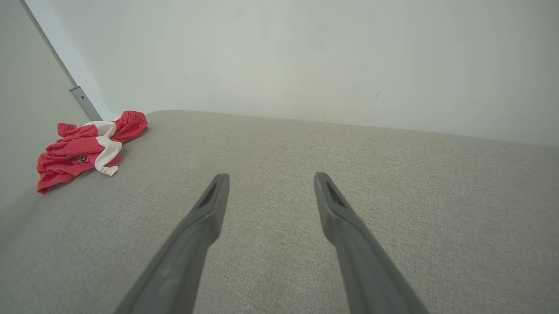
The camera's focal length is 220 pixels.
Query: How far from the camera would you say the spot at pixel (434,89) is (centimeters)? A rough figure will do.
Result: 41
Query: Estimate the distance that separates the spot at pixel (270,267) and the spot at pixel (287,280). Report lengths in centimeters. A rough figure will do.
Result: 2
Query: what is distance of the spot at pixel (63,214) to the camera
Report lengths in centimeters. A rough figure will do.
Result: 28
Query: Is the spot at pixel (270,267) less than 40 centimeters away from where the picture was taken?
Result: yes
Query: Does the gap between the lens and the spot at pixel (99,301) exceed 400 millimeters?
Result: no
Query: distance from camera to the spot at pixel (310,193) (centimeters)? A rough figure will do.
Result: 24
